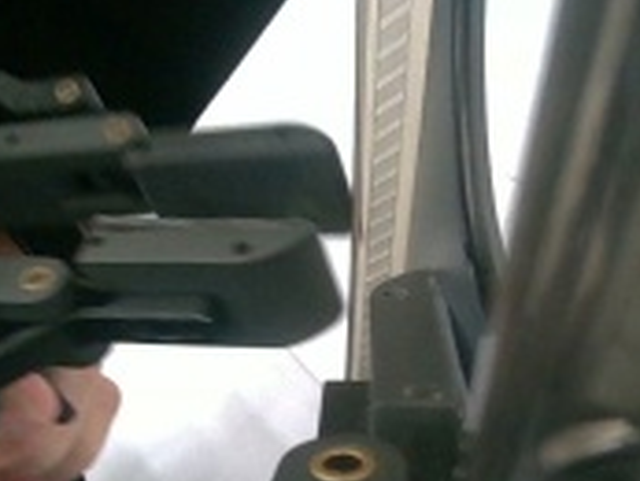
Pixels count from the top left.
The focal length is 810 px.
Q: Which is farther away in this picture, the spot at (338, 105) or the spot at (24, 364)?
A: the spot at (338, 105)
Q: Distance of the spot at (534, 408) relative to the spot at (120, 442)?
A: about 331 mm
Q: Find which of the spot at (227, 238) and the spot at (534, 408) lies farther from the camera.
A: the spot at (227, 238)
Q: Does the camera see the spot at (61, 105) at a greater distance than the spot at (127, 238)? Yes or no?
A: yes
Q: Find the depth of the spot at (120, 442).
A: about 354 mm
